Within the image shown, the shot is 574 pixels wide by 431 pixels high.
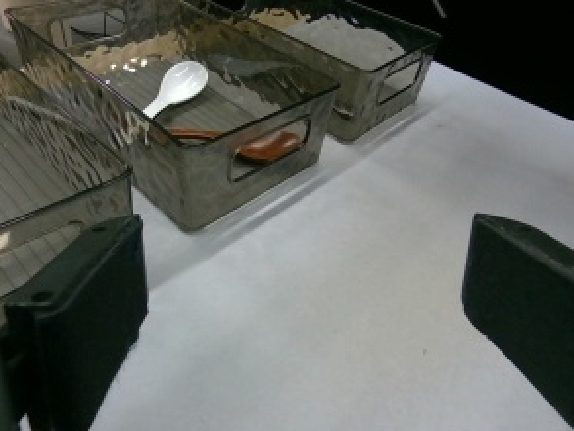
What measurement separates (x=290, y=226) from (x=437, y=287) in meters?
0.113

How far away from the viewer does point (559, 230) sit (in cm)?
37.0

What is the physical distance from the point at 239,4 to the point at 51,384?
1.884 ft

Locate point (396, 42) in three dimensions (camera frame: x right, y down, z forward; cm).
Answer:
(12.3, -19.6, 47.9)

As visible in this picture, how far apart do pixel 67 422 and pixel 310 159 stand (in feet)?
1.041

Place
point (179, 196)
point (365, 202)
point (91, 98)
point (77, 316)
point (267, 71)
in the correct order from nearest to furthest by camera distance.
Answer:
point (77, 316)
point (179, 196)
point (91, 98)
point (365, 202)
point (267, 71)

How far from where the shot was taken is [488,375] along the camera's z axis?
0.259m

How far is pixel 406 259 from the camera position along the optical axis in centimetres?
31.8

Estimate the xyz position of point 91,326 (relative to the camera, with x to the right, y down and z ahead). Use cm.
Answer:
(-3.3, 1.9, 7.1)

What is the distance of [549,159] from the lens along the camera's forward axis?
0.452m

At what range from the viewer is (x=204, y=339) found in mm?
246

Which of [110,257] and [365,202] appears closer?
[110,257]

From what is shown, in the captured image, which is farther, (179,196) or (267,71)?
(267,71)

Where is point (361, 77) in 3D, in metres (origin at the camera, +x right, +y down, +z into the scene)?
(0.064, -0.119, 0.365)

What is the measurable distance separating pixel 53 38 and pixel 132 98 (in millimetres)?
91

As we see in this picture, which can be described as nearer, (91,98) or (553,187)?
(91,98)

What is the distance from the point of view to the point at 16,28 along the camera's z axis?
355 millimetres

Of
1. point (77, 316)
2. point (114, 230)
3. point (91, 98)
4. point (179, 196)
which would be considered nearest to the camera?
point (77, 316)

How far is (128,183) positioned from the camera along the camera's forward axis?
227 mm

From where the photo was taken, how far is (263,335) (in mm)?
254

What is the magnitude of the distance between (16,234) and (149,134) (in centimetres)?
10.7

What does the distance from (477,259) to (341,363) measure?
17.5 cm

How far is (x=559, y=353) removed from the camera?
0.240 ft
